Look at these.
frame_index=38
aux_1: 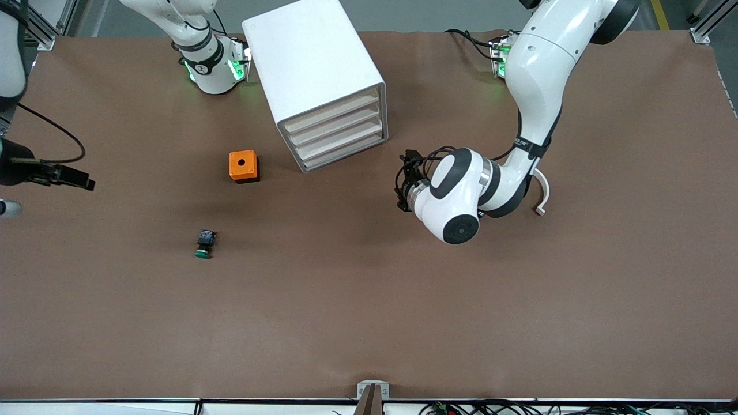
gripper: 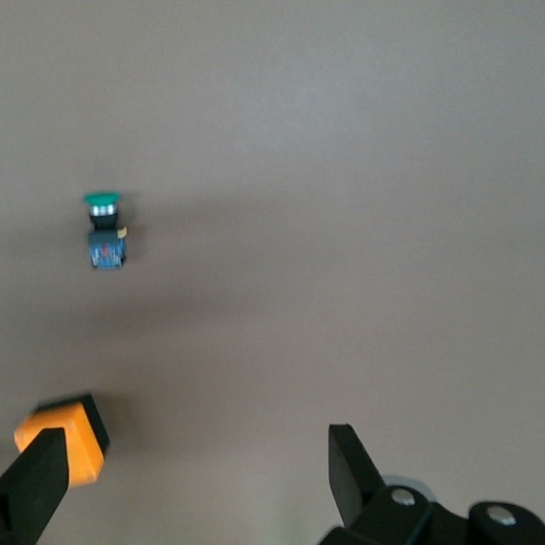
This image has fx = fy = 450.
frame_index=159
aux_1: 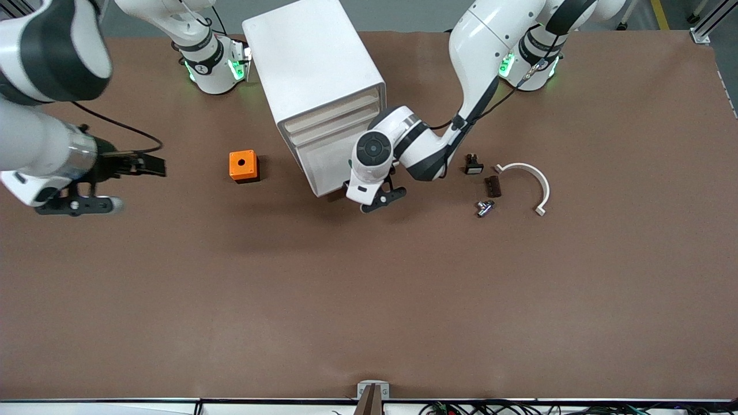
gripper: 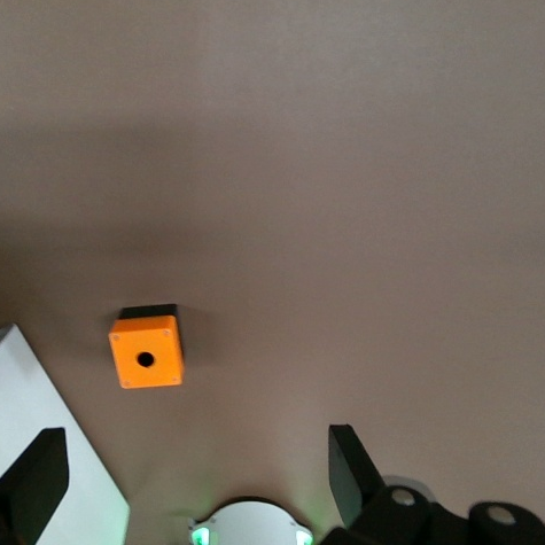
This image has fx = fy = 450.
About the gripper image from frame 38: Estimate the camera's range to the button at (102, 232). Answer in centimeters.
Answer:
47.4
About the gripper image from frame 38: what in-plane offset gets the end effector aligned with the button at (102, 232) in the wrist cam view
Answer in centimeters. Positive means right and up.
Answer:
[-12.0, 6.5]
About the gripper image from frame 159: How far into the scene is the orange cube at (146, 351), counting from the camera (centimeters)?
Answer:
53.1
